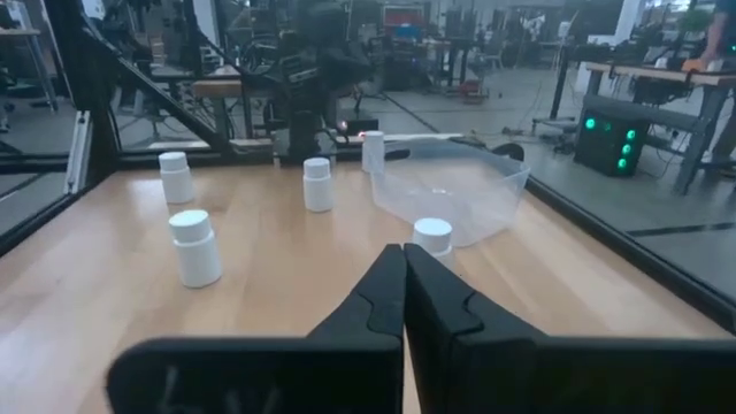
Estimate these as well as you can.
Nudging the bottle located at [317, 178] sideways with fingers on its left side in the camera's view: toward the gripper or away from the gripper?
Toward the gripper.
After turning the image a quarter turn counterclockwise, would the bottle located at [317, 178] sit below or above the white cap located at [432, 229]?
Below.
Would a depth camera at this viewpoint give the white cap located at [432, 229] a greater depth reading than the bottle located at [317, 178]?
No.
